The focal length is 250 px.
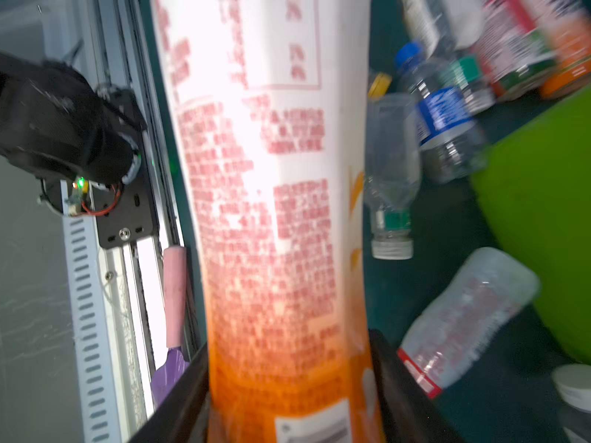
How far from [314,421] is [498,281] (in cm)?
24.7

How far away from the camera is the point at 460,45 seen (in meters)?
0.284

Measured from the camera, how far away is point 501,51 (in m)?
0.280

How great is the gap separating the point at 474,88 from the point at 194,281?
0.385 m

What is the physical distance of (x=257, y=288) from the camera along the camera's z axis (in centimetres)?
6.5

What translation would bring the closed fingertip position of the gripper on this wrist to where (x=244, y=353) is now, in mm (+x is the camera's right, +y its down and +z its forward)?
(-9, -11, -29)

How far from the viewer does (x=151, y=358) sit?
0.289 m

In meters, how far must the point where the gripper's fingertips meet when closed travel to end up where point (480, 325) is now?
0.226

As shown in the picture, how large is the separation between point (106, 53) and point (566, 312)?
63.6 cm

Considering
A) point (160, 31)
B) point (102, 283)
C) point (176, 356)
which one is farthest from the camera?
point (102, 283)

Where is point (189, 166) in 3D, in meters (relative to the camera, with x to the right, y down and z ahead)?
(-0.028, -0.014, 0.064)

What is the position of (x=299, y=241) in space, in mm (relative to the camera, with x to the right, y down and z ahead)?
(1, 4, 63)

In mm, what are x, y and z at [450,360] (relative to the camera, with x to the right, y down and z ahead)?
(139, 117, 239)

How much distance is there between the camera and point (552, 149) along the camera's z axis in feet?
0.713

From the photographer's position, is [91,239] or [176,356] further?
[91,239]

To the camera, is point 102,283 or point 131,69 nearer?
point 102,283

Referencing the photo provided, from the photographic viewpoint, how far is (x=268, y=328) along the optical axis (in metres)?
0.066

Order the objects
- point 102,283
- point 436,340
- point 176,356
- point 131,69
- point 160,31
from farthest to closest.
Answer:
point 131,69 → point 102,283 → point 176,356 → point 436,340 → point 160,31

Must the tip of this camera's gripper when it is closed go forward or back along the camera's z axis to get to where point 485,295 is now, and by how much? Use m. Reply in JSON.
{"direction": "forward", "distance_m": 0.141}

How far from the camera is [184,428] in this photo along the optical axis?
0.221 feet

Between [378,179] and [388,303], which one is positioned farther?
[388,303]

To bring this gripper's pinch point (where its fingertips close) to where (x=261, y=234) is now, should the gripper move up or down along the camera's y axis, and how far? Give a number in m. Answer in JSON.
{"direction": "up", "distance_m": 0.041}

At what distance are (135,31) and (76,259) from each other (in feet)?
1.043

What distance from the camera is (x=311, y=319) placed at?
6.6 centimetres

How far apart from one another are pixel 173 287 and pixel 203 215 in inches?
9.99

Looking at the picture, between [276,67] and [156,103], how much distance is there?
0.362 meters

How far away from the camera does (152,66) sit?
1.121ft
